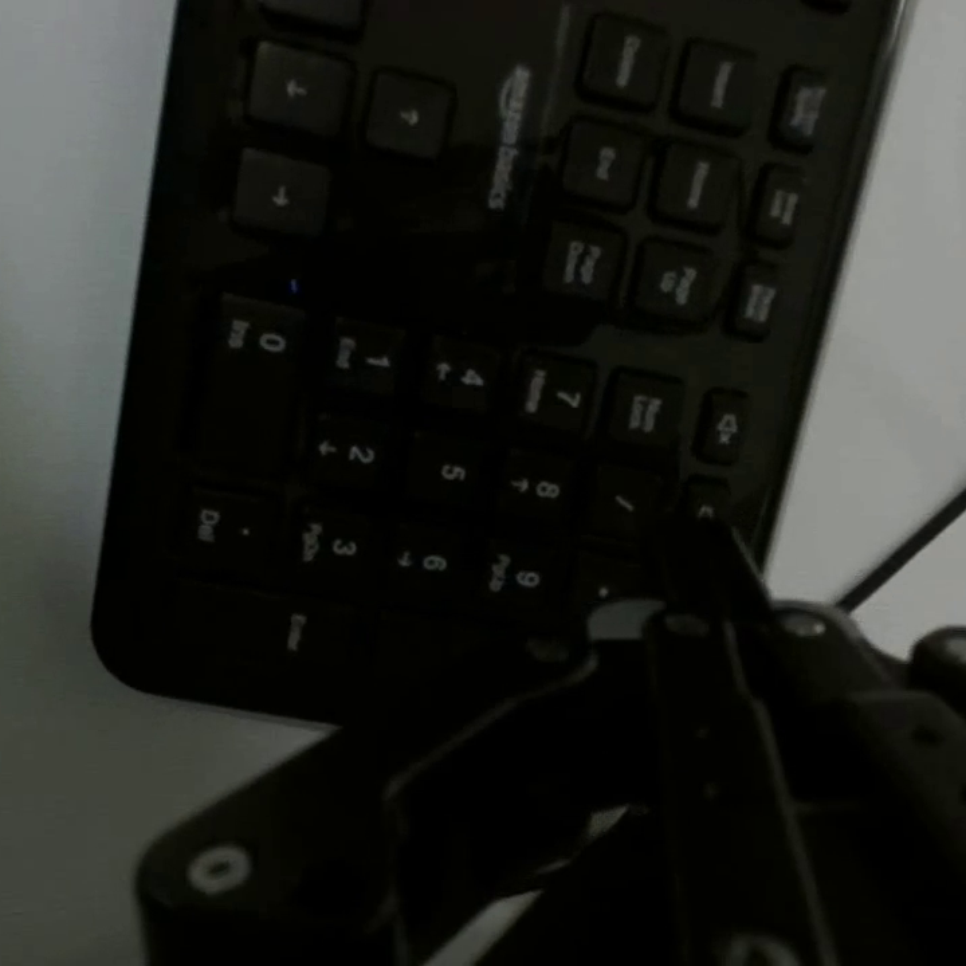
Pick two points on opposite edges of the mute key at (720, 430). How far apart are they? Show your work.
Real size ~ 1.5 cm
Edges: (714, 464), (728, 391)
Size in pixels = sqrt((728 - 714)**2 + (464 - 391)**2) = 74 px
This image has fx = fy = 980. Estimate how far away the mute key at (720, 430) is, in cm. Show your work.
Distance from the camera = focal length * real size / size in pixels = 980 * 1.5 / 74 = 19.9 cm
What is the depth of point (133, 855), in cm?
22.2
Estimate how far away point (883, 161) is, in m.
0.224
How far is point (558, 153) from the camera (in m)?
0.190
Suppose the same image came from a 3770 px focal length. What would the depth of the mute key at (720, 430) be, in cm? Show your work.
Distance from the camera = focal length * real size / size in pixels = 3770 * 1.5 / 74 = 76.4 cm
